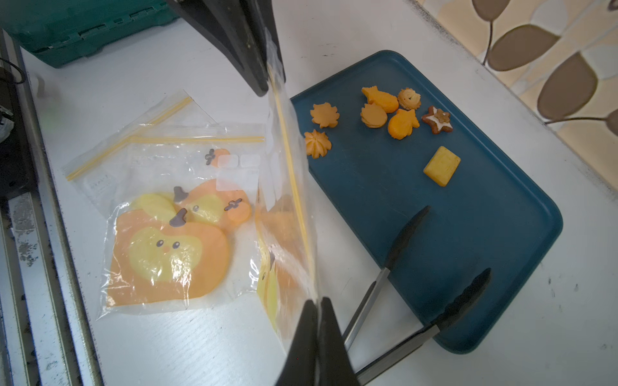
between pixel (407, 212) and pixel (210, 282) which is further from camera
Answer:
pixel (407, 212)
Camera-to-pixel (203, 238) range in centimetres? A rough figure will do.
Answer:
~26 cm
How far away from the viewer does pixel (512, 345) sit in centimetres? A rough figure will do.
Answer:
~26 cm
